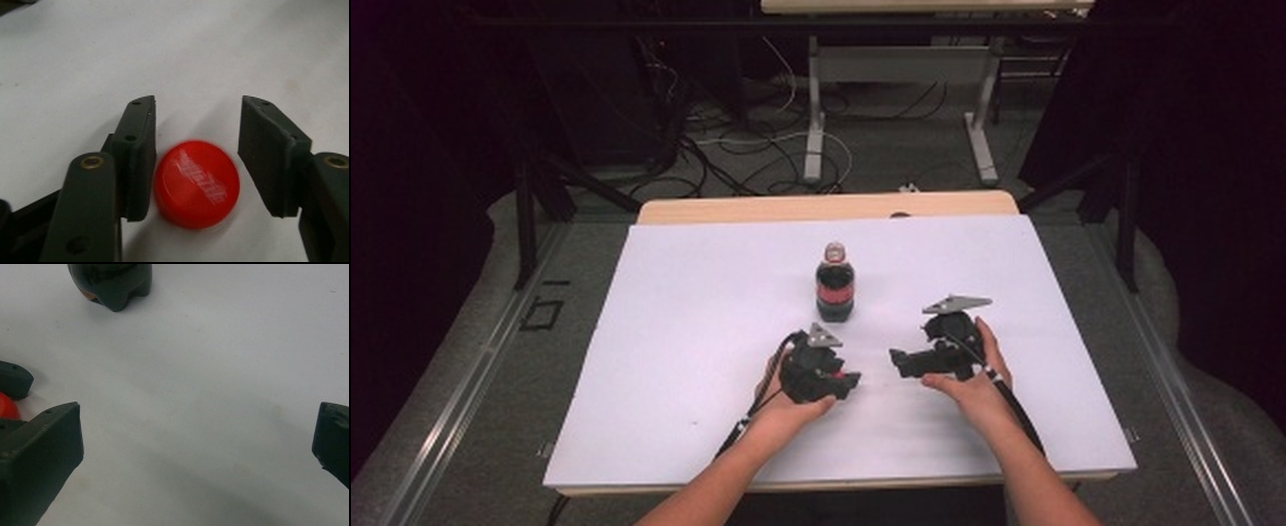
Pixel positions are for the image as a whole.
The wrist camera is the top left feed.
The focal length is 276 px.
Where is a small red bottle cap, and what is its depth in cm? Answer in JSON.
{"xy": [197, 185], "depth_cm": 8.2}
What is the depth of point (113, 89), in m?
0.118
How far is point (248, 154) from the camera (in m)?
0.094
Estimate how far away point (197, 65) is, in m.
0.130
